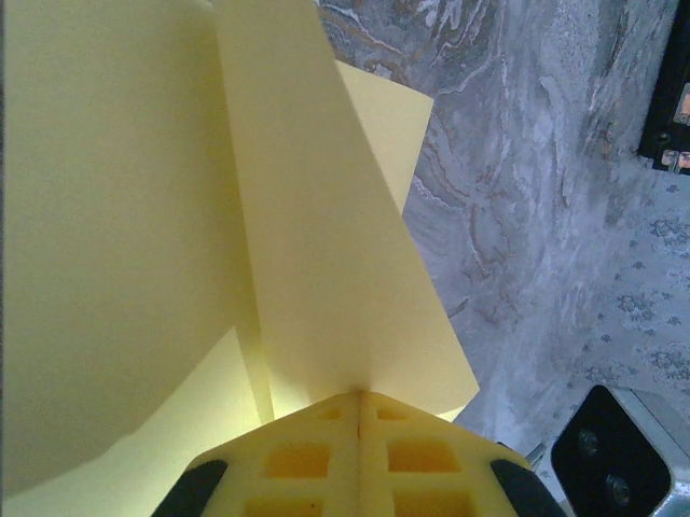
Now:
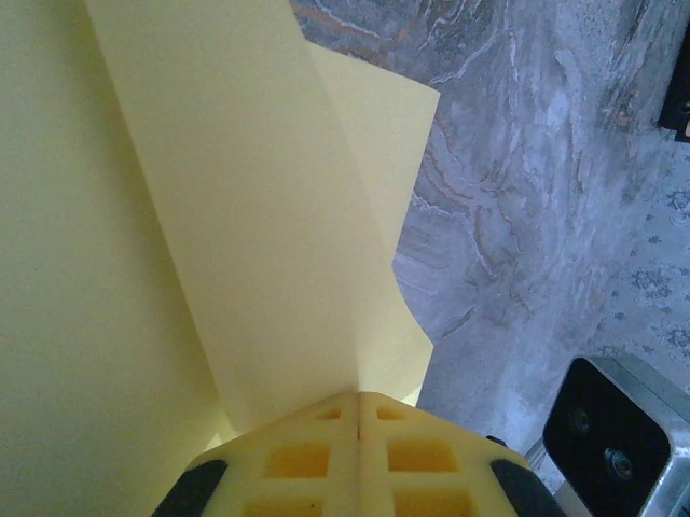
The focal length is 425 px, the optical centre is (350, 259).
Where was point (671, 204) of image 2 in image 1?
[653, 231]
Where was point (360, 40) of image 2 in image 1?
[387, 54]
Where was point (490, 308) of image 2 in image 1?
[482, 303]
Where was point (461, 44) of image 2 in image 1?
[463, 64]
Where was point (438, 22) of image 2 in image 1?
[445, 45]
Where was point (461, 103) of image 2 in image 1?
[462, 113]
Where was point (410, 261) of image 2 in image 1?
[416, 243]
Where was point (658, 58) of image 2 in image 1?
[633, 93]
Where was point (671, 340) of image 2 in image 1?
[655, 362]
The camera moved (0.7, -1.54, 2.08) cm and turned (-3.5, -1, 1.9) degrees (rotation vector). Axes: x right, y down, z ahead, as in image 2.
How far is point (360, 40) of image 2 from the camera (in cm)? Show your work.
Same point in image 1: (387, 54)
Lens distortion: small
Corrected for the turn = (387, 54) rotated by (3.5, 1, -1.9) degrees = (388, 19)
Disparity in x = 388 - 360 = 28 px
Pixels from centre = 388 - 350 = 38 px
Depth = (focal length * move right - pixels from centre * move ahead) / disparity = (425 * 0.7 - 38 * 2.08) / 28 = (297.5 - 79.04) / 28 = 218.46 / 28 = 7.8 cm
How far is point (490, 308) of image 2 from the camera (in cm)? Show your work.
Same point in image 1: (482, 303)
Lens distortion: small
Corrected for the turn = (482, 303) rotated by (3.5, 1, -1.9) degrees = (491, 273)
Disparity in y = 273 - 308 = -35 px
Pixels from centre = 273 - 259 = 14 px
Depth = (focal length * move down - pixels from centre * move ahead) / disparity = (425 * (-1.54) - 14 * 2.08) / (-35) = (-654.5 - 29.12) / (-35) = -683.62 / (-35) = 19.5 cm
